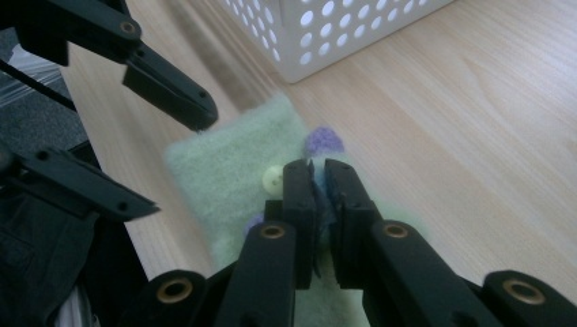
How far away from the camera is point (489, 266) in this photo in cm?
15.6

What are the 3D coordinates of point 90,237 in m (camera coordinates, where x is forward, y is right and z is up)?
(0.248, -0.167, -0.063)

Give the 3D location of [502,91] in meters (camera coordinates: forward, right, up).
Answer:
(0.205, 0.150, 0.050)

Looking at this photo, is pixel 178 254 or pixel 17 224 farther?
pixel 17 224

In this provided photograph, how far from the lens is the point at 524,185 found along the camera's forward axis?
0.174 metres

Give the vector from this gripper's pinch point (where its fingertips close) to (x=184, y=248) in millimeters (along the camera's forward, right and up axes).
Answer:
(58, -68, -43)

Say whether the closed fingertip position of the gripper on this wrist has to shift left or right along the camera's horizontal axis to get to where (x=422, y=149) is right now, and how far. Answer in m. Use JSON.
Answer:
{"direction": "right", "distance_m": 0.077}

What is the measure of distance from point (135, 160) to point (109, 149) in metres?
0.022

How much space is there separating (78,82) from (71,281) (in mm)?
160

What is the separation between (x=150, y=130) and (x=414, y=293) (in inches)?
7.95

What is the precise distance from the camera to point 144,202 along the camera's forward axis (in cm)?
10.5

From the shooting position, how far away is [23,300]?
0.779 feet

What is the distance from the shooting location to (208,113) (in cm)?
11.1

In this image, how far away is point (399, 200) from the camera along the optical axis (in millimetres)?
175

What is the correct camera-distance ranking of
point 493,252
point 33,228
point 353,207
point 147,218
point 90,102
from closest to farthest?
point 353,207
point 493,252
point 147,218
point 90,102
point 33,228

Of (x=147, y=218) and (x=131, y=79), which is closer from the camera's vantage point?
(x=131, y=79)

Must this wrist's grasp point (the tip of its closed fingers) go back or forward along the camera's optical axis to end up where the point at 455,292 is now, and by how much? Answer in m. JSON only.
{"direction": "back", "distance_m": 0.061}

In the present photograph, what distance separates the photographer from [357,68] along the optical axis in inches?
8.73

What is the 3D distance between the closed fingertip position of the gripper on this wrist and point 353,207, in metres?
0.038

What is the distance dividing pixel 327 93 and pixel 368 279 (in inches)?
6.36

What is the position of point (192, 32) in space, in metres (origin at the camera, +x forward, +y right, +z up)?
(0.250, -0.081, 0.112)

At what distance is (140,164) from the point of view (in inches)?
7.73

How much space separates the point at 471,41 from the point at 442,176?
0.402 ft

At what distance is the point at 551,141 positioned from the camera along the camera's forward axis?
0.186 metres

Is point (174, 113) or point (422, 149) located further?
point (422, 149)

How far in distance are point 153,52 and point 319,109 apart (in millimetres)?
120

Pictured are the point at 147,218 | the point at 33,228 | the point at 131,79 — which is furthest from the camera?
the point at 33,228
